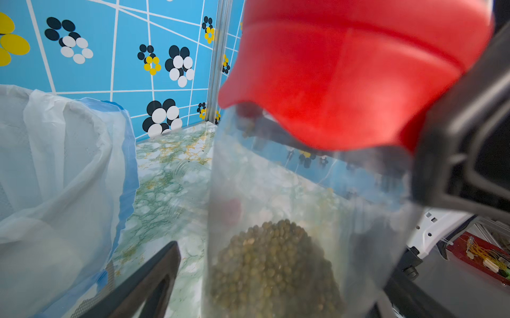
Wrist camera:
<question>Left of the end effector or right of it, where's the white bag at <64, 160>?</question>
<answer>Left.</answer>
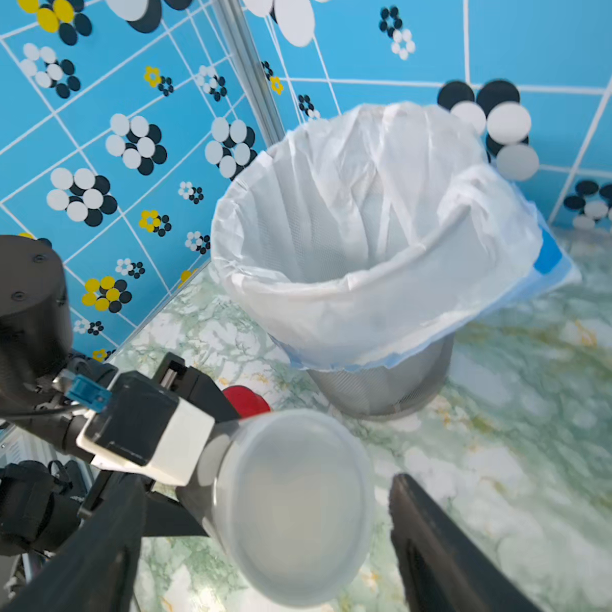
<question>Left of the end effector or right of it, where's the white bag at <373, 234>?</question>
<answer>Right.</answer>
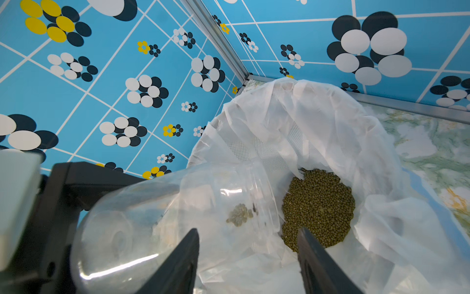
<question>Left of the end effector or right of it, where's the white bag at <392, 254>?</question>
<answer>Right.</answer>
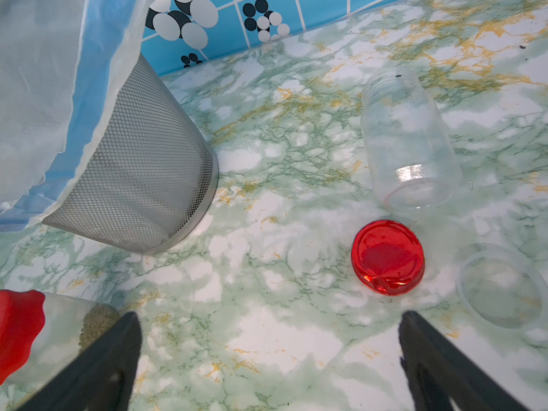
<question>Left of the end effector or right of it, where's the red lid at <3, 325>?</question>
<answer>Left.</answer>
